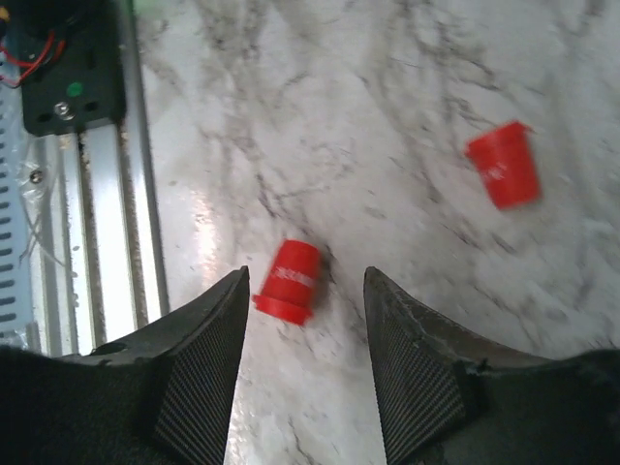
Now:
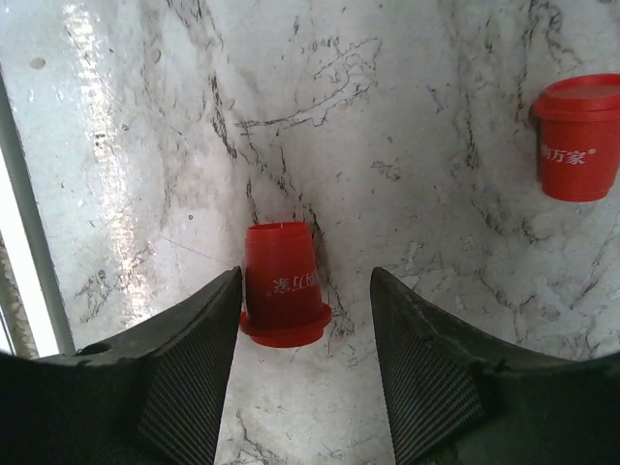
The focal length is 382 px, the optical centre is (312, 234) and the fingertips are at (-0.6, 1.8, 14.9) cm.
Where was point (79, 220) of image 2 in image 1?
[185, 267]
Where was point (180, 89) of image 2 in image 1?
[242, 184]
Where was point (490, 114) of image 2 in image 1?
[439, 166]
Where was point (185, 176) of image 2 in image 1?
[246, 233]
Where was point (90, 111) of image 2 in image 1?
[195, 203]
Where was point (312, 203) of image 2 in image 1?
[326, 241]
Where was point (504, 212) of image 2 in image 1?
[474, 230]
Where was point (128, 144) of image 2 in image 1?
[214, 218]
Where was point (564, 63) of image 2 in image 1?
[481, 127]
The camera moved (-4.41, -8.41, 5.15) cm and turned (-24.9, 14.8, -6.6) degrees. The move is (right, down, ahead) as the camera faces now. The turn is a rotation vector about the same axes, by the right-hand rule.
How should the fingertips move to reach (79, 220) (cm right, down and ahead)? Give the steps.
In image 1: (185, 267)
Lens distortion: small
Corrected for the turn = (185, 267) rotated by (24.9, -14.8, 6.6) degrees = (53, 61)
Parallax in y = 61 - 220 = -159 px
Pixels from centre = 61 - 234 = -173 px
Depth = (focal length * move down - pixels from centre * move ahead) / parallax = (382 * (-8.41) - (-173) * 5.15) / (-159) = (-3212.62 - (-890.95)) / (-159) = -2321.67 / (-159) = 14.6 cm
Right of the camera = (x - centre x) * depth / focal length = (79 - 312) * 14.6 / 382 = -8.9 cm
Down from the camera = (y - centre y) * depth / focal length = (220 - 234) * 14.6 / 382 = -0.5 cm
Offset = (right, down, depth) - fingertips = (-8.9, -0.5, 14.6) - (-0.6, 1.8, 14.9) = (-8.3, -2.3, -0.3) cm
Is that point where the fingertips would close? no
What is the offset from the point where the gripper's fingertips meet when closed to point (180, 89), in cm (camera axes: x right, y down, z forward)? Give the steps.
In image 1: (242, 184)
Lens distortion: small
Corrected for the turn = (242, 184) rotated by (24.9, -14.8, 6.6) degrees = (126, -42)
Parallax in y = -42 - 89 = -131 px
Pixels from centre = -42 - 234 = -276 px
Depth = (focal length * move down - pixels from centre * move ahead) / parallax = (382 * (-8.41) - (-276) * 5.15) / (-131) = (-3212.62 - (-1421.4)) / (-131) = -1791.22 / (-131) = 13.7 cm
Right of the camera = (x - centre x) * depth / focal length = (180 - 312) * 13.7 / 382 = -4.7 cm
Down from the camera = (y - centre y) * depth / focal length = (89 - 234) * 13.7 / 382 = -5.2 cm
Offset = (right, down, depth) - fingertips = (-4.7, -5.2, 13.7) - (-0.6, 1.8, 14.9) = (-4.1, -7.0, -1.2) cm
Is that point where the fingertips would close? no
